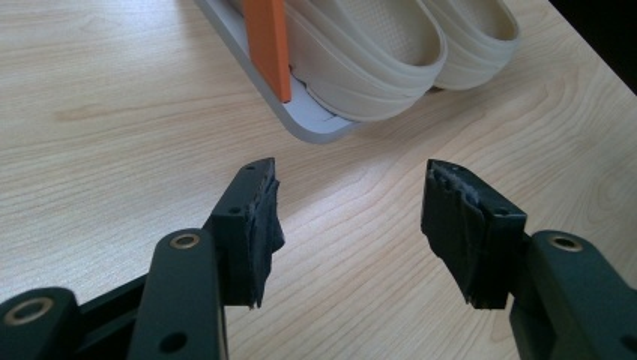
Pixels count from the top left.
Q1. How much farther than the surface at (535, 246) is the surface at (182, 110) from the camera (cm)? Don't use digits.
A1. twelve centimetres

Q2. Please tell me whether the surface at (520, 92) or the surface at (407, 120) is farther from the camera.
A2. the surface at (520, 92)

Q3. depth from camera for the surface at (105, 105)
Measure in cm. Don't use digits.
A3. seventeen centimetres

Q4. Give me the depth of the surface at (451, 62). Measure in cm. Don't use digits.
A4. twenty-four centimetres

Q5. If you stretched a string from the surface at (380, 144) straight to the surface at (105, 105), how long would it be (cm)? Don't use digits.
A5. seventeen centimetres

Q6. Give me the depth of the surface at (380, 144). Measure in cm. Don't use digits.
A6. twenty-four centimetres

